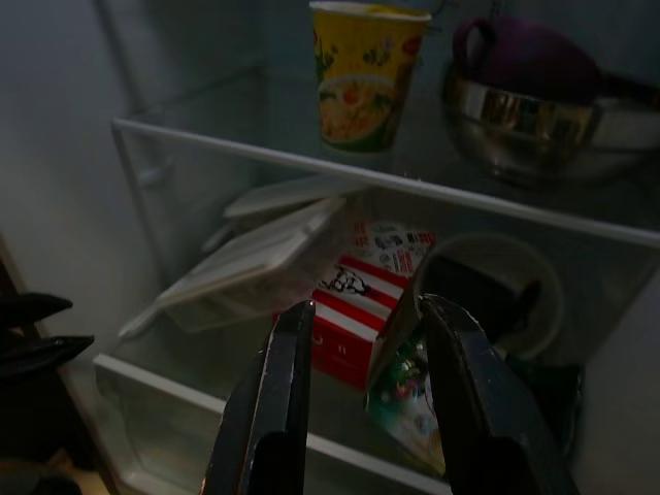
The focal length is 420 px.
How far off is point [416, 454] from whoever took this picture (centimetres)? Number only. 36.4
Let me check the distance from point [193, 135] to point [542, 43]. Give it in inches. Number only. 10.3
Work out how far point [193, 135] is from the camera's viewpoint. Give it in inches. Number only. 13.1
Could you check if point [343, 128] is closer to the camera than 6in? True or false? False
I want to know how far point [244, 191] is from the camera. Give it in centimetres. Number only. 66.4
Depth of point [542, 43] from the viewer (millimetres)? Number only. 268
